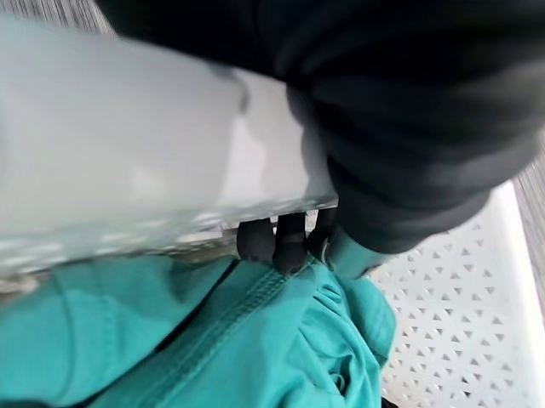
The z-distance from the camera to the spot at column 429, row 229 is seventy-one millimetres.
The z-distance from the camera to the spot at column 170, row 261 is one hundred fifteen millimetres.
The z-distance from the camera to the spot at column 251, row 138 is sixty-five millimetres.
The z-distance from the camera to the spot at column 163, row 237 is eighty-six millimetres.
